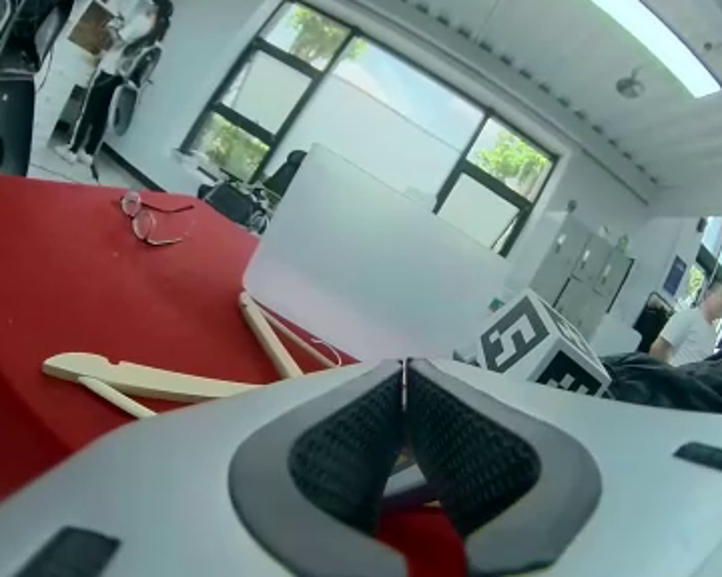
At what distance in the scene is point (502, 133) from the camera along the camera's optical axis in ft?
9.329

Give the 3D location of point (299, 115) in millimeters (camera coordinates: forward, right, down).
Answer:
(2982, -743, -1882)

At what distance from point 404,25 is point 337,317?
3.255 meters

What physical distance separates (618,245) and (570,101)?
1613 millimetres

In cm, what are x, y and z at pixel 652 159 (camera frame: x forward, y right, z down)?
(212.3, 313.5, -120.9)

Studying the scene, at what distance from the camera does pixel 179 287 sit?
389 millimetres

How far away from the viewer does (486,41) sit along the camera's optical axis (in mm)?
2102

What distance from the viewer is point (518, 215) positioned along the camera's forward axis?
3105 mm

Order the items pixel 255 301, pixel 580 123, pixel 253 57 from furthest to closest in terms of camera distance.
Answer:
pixel 253 57 > pixel 580 123 > pixel 255 301

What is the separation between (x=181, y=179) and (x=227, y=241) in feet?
9.783

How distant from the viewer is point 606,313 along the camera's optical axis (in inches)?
98.85

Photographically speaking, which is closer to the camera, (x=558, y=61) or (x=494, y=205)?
(x=558, y=61)

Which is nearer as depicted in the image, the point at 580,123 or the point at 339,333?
the point at 339,333

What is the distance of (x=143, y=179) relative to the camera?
2898 millimetres

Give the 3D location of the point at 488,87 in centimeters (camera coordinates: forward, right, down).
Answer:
(241.8, 128.1, -202.6)

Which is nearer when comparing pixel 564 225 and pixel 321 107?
pixel 564 225

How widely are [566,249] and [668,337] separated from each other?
1.247 m

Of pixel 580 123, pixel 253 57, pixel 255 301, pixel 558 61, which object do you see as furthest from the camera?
pixel 253 57

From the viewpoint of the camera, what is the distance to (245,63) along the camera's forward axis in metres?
2.875

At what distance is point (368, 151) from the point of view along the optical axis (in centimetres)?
304.8

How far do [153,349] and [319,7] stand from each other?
13.074 ft

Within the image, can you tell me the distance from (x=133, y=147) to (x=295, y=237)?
12.304ft

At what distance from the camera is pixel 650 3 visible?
0.760 metres
